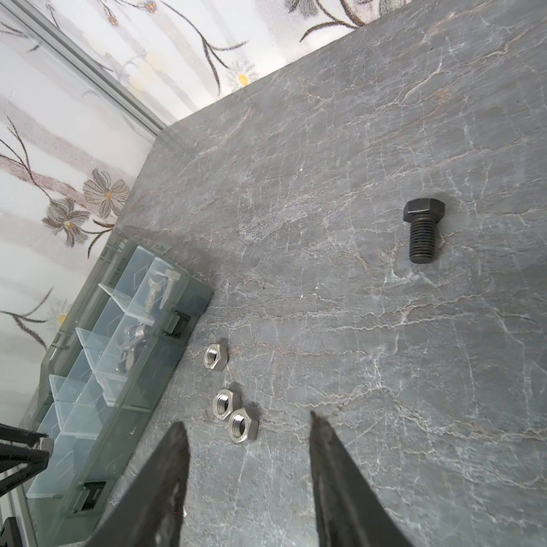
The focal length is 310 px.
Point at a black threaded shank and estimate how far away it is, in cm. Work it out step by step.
Pixel: (422, 229)
Endpoints: (422, 263), (423, 215)
Apparent size = sqrt((423 - 422)^2 + (263 - 215)^2) = 48 px
True size: about 3.2 cm
Distance from the camera = focal length * true size / apparent size = 310 * 3.2 / 48 = 20.7 cm
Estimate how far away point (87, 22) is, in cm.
59.5
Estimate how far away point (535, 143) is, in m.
0.20
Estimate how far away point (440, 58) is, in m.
0.28
